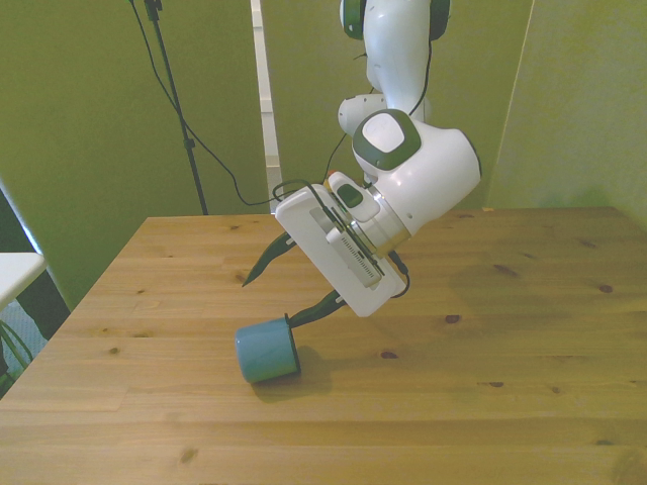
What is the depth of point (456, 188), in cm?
48.9
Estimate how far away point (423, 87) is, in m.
0.661
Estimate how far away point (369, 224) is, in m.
0.497
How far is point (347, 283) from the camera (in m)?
0.542
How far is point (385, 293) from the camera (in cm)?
54.8
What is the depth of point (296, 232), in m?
0.521
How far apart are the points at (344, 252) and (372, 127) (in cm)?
17.3
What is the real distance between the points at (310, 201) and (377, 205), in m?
0.085
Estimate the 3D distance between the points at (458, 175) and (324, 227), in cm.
17.9
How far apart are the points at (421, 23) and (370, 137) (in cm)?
23.1
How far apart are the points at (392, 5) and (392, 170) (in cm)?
29.3
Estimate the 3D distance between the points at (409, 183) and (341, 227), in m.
0.104
